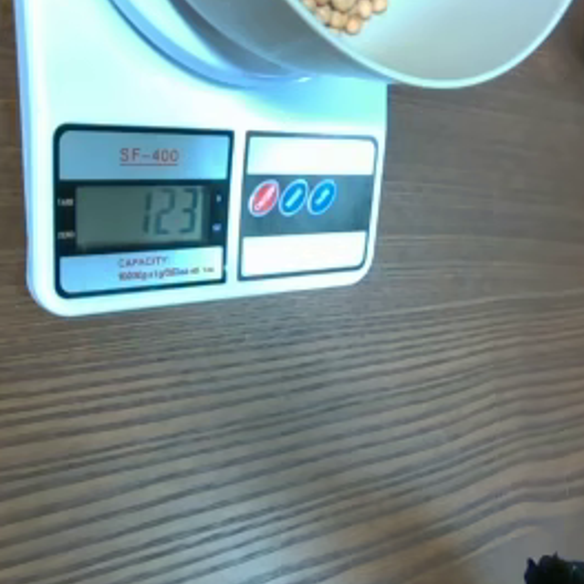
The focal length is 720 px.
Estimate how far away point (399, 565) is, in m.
0.374
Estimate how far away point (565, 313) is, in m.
0.427
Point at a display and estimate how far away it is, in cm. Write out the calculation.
Position in the image: (129, 213)
Endpoints: (141, 186), (141, 244)
Size in pixels = 244 - 186 = 58 px
Physical size ≈ 1.9 cm
Distance from the camera = focal length * physical size / size in pixels = 720 * 1.9 / 58 = 23.6 cm
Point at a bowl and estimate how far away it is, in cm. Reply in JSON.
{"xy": [483, 1], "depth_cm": 23.5}
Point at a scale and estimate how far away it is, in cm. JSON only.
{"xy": [202, 153], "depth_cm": 25.1}
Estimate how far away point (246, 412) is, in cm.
30.4
